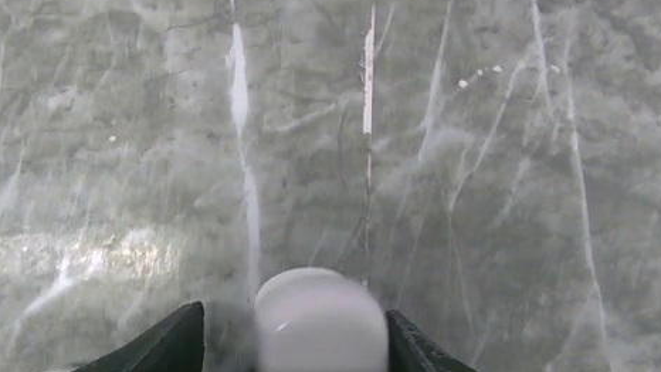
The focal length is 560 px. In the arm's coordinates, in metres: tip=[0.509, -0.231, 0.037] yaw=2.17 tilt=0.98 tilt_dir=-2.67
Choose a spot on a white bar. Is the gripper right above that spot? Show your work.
White bar: pixel (322, 328)
Going straight down, the gripper lands at: (291, 320)
Offset right in the image ≈ 0.003 m
Offset up in the image ≈ -0.001 m
Image right, in the arm's axes = (cos(yaw), sin(yaw)) = (cos(2.17), sin(2.17)) = (-0.564, 0.826)
Image up, in the arm's axes = (-sin(yaw), cos(yaw)) = (-0.826, -0.564)
Move = offset right × image right + offset up × image up = 0.003 × (-0.564, 0.826) + (-0.001) × (-0.826, -0.564) = (-0.001, 0.003) m
Goal = tip + move = (0.509, -0.231) + (-0.001, 0.003) = (0.508, -0.228) m
Length of the move = √((-0.001)² + 0.003²) = 0.003 m
Lined up (within 0.02 m)? 0.003 < 0.02, so yes
